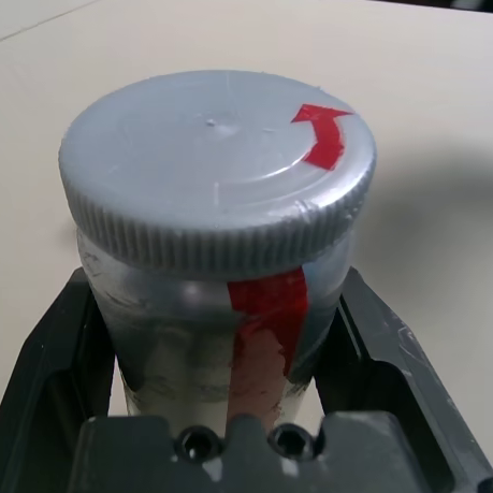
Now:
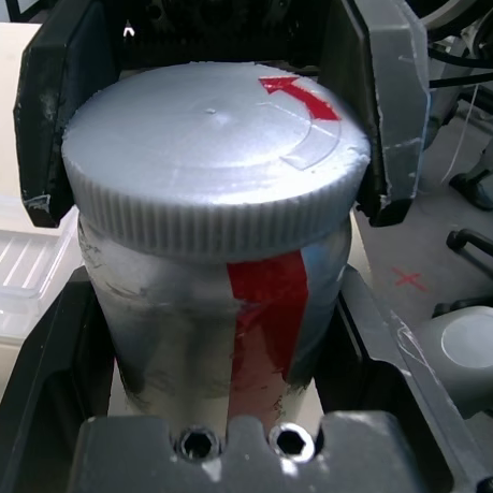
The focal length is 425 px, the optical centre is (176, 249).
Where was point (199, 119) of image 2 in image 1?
moved
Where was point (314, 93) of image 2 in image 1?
moved
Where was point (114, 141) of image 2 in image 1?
moved
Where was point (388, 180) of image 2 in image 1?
moved
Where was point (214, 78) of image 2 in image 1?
moved
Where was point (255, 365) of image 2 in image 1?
on the gripper
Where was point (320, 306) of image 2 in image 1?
on the gripper
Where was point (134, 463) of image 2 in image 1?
on the gripper
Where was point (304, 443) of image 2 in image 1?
on the gripper
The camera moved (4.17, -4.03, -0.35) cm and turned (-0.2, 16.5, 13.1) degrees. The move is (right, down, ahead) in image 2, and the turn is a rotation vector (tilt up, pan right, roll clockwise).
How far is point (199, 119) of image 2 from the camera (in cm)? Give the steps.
In image 1: it moved, so can't triangulate
Depth by eye ≈ 8.0 cm
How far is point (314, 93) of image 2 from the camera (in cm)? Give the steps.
In image 1: it moved, so can't triangulate
Depth by eye ≈ 8.5 cm
